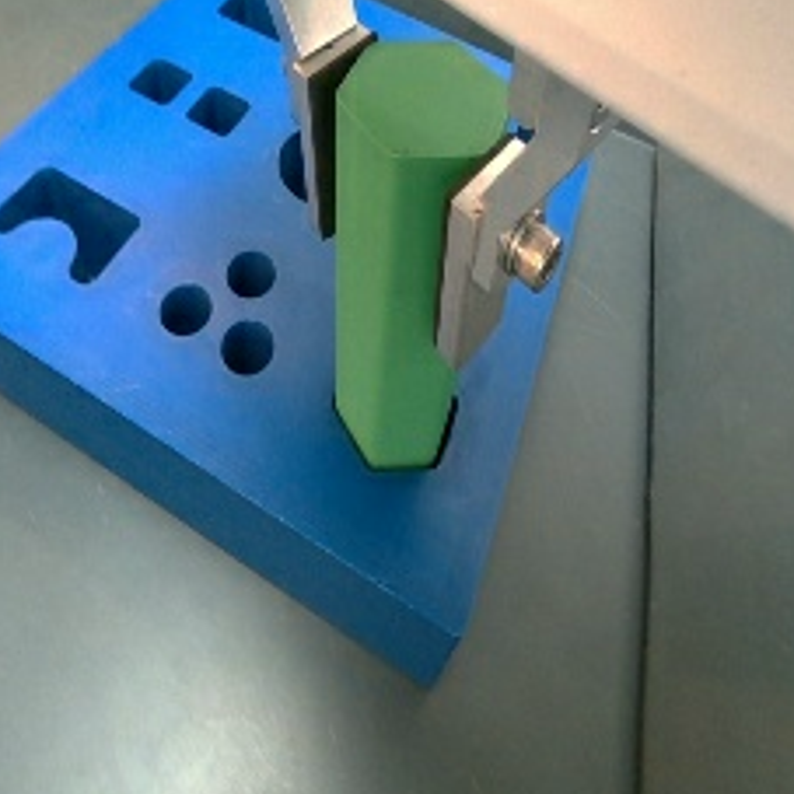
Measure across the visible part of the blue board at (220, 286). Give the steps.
True size ≈ 23.5 cm
Edge pixels: (50, 103), (480, 567)
Apparent size = sqrt((480 - 50)^2 + (567 - 103)^2) = 633 px
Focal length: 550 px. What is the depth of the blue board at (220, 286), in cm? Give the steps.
Distance from the camera = focal length * true size / apparent size = 550 * 23.5 / 633 = 20.4 cm
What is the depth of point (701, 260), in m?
0.282
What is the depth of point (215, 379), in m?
0.187
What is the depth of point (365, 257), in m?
0.134
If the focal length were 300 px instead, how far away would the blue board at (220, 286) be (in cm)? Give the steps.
Distance from the camera = focal length * true size / apparent size = 300 * 23.5 / 633 = 11.1 cm
